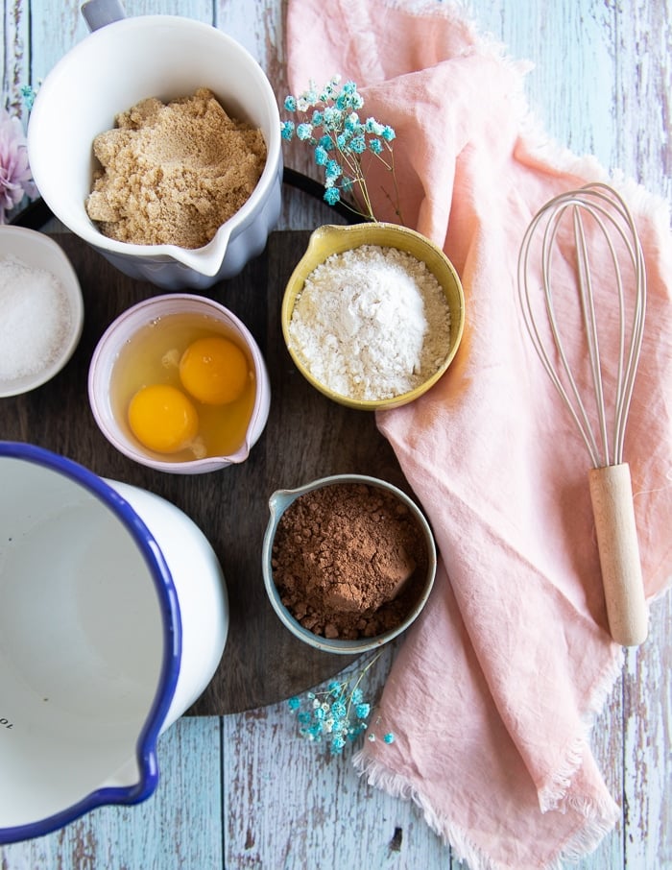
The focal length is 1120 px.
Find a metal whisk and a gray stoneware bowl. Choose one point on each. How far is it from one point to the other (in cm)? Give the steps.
Metal whisk: at (603, 372), depth ~ 63.8 cm
Gray stoneware bowl: at (275, 595), depth ~ 59.0 cm
Offset across the image ~ 22.0 cm
Depth offset = 63.8 - 59.0 = 4.8 cm
Total distance = sqrt(offset across the image**2 + depth offset**2) = sqrt(22.0**2 + 4.8**2) = 22.5 cm
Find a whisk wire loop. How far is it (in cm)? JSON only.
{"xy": [628, 334], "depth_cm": 64.0}
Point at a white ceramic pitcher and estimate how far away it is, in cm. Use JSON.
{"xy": [117, 89], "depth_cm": 59.3}
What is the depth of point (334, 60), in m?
0.657
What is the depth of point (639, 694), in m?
0.673
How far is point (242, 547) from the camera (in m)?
0.621
